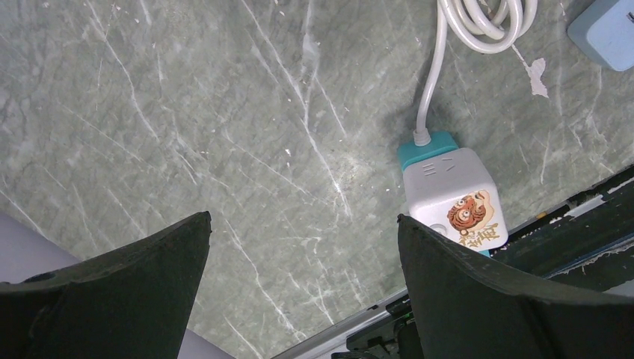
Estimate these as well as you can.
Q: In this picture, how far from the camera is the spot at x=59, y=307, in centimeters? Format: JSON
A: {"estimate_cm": 6.2}
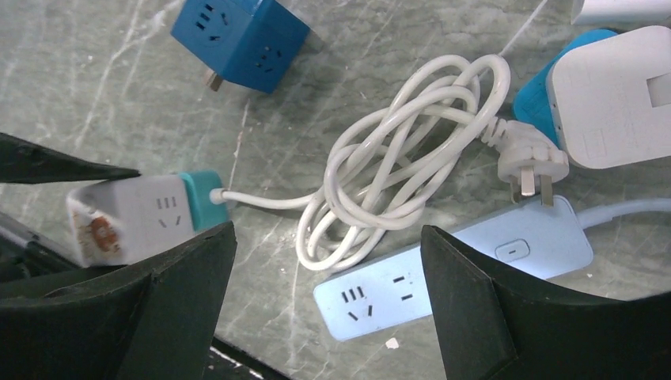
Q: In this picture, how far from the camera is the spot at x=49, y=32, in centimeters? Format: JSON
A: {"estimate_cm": 35.8}
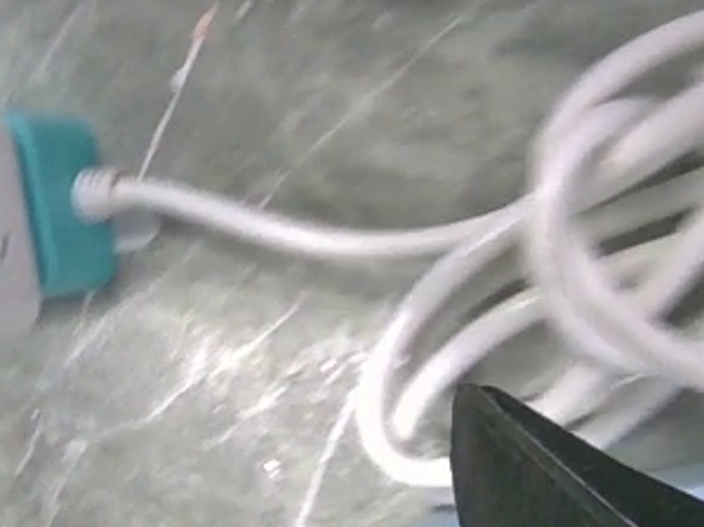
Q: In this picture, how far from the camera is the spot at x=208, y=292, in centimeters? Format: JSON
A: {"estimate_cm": 27.2}
